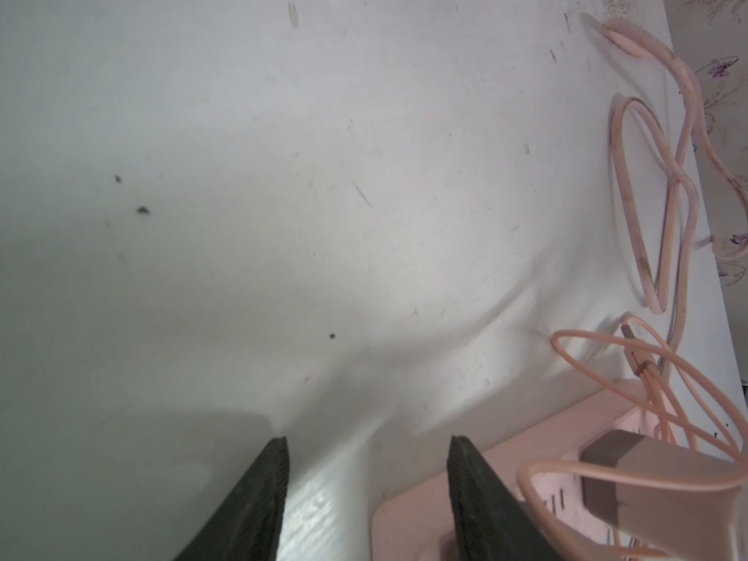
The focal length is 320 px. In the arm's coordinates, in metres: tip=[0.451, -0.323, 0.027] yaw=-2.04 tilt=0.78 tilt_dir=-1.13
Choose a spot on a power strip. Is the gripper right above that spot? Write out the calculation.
Power strip: at (414, 519)
Going straight down, the gripper lands at: (343, 435)
Gap right in the image ≈ 0.019 m
Gap up in the image ≈ -0.025 m
Image right, in the arm's axes = (cos(yaw), sin(yaw)) = (cos(-2.04), sin(-2.04)) = (-0.452, -0.892)
Image up, in the arm's axes = (-sin(yaw), cos(yaw)) = (0.892, -0.452)
Move = gap right · image right + gap up · image up = 0.019 · (-0.452, -0.892) + (-0.025) · (0.892, -0.452) = (-0.031, -0.006) m
Target = tip + move = (0.451, -0.323) + (-0.031, -0.006) = (0.420, -0.329) m
Distance to move = √((-0.031)² + (-0.006)²) = 0.032 m
Lined up (within 0.02 m)? 0.032 ≥ 0.02, so no
